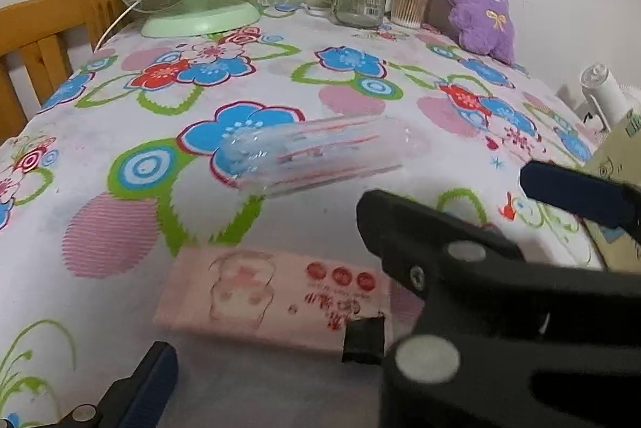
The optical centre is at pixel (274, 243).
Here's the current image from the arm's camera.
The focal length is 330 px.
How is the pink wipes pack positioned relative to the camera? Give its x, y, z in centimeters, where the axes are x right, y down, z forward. (-0.9, 1.4, 13.3)
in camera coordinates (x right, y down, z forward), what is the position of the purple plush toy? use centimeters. (32.0, -40.0, 33.8)
